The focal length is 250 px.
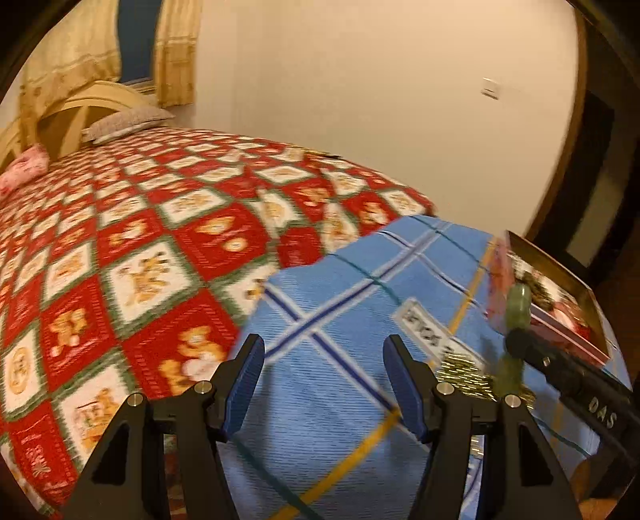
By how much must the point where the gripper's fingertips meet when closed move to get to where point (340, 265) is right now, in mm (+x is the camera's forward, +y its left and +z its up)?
(74, -15, 43)

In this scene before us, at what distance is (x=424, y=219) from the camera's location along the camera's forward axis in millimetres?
311

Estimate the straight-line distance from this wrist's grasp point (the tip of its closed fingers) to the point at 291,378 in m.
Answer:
0.032

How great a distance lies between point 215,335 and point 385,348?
12.7 cm

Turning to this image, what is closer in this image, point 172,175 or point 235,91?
point 172,175

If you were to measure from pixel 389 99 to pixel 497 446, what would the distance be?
1498mm

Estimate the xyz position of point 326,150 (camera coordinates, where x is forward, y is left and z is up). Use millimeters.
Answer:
(1495, -27, 836)

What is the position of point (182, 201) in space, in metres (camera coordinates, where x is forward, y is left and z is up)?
(0.293, 0.196, 0.105)

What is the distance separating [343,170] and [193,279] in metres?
0.365

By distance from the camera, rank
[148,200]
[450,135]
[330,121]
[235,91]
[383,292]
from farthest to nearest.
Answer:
[235,91]
[330,121]
[450,135]
[148,200]
[383,292]

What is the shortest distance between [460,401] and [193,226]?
285mm

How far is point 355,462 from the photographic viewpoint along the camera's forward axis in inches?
4.06

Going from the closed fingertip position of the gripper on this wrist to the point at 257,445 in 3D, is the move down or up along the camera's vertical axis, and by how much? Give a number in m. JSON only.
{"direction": "down", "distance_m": 0.054}

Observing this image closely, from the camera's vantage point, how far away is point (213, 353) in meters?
0.164

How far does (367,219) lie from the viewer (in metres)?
0.337

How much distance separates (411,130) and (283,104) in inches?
37.39

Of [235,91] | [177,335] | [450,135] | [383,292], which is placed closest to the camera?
[177,335]

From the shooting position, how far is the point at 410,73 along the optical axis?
0.923 metres

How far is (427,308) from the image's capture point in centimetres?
20.2

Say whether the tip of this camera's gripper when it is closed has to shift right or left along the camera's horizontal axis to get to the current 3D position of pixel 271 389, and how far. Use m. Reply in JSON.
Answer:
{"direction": "left", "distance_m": 0.029}

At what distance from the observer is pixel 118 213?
0.854ft

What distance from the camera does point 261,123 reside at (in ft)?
5.455

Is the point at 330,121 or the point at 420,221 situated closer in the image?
the point at 420,221

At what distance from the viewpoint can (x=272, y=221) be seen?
0.893 ft

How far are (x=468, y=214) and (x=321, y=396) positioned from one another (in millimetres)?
1391

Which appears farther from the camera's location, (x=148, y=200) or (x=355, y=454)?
(x=148, y=200)

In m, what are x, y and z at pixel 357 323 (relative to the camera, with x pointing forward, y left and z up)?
(0.167, -0.024, -0.033)
